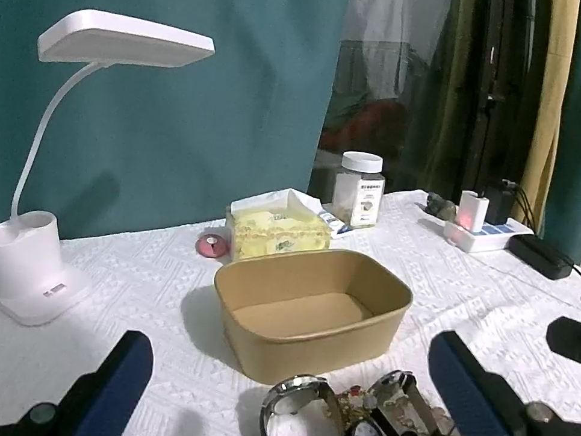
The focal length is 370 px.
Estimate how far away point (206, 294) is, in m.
0.387
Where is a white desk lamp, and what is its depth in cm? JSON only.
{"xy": [26, 259], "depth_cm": 29.8}
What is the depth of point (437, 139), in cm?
133.9
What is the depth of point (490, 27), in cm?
94.0
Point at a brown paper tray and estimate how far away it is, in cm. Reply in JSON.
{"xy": [315, 309], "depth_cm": 37.0}
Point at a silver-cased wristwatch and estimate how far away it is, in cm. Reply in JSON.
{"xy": [294, 400], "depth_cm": 24.4}
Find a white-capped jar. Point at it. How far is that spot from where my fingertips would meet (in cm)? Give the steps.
Where the fingertips would meet: pixel (288, 328), depth ≈ 13.1 cm
White-capped jar: pixel (360, 189), depth ≈ 55.8 cm
Forward = object depth − fingertip depth = 55.8 − 13.1 = 42.7 cm
Right of the fingertips ≈ 10.9 cm
Down from the fingertips ≈ -9.9 cm
Straight-line distance = √(forward² + right² + down²) = √(42.7² + 10.9² + (-9.9)²) = 45.2 cm
